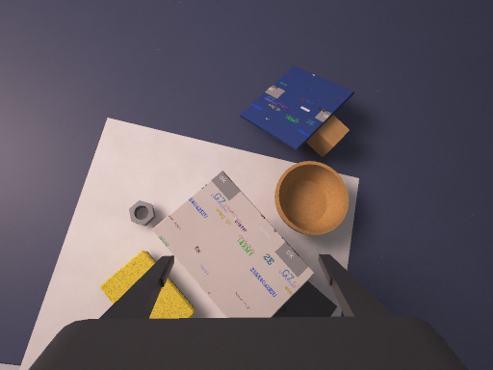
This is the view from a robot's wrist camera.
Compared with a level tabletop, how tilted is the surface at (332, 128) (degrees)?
0 degrees.
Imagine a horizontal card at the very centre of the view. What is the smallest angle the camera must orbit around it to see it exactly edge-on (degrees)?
75 degrees.
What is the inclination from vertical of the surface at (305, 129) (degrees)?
63 degrees.
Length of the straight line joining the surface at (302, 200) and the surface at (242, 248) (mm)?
250 millimeters.
